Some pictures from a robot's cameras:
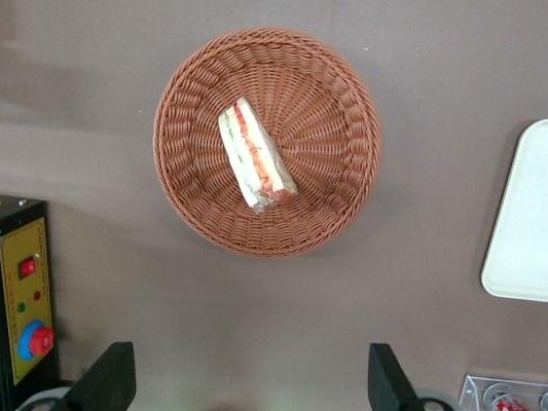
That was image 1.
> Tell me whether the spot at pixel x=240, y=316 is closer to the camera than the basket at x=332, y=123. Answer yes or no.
no
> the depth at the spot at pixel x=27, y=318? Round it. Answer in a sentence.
That's 0.59 m.
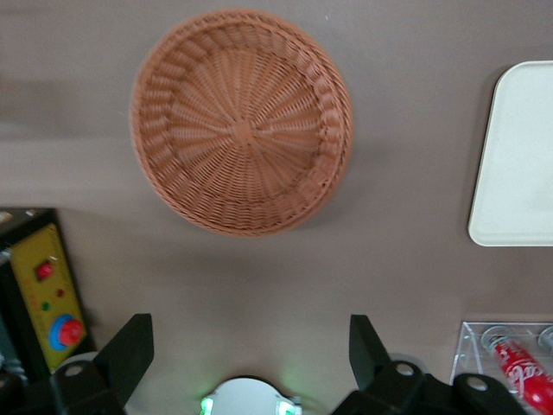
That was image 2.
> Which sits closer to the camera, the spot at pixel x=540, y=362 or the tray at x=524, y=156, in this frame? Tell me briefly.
Looks like the tray at x=524, y=156.
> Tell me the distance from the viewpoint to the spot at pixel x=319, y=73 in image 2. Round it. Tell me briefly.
Roughly 0.41 m from the viewpoint.
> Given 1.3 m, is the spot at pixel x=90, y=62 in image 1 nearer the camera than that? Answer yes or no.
yes
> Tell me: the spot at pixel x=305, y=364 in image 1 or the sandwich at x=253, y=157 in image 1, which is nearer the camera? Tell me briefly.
Going with the sandwich at x=253, y=157 in image 1.
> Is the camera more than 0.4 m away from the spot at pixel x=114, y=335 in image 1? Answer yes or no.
yes
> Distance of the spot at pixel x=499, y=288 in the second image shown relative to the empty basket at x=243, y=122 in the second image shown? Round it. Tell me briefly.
Just about 0.50 m.
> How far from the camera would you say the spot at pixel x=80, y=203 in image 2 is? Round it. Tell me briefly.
Depth: 0.55 m.
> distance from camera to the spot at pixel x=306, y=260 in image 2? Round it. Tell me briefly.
0.57 m.
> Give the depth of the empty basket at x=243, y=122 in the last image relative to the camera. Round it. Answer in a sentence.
The empty basket at x=243, y=122 in the last image sits about 0.47 m away.
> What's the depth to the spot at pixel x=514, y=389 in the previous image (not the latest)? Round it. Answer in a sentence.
I'd say 0.64 m.
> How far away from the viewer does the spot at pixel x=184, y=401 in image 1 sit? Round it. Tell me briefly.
Approximately 0.70 m.
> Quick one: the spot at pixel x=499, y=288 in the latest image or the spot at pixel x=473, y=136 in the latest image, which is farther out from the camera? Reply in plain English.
Looks like the spot at pixel x=499, y=288 in the latest image.
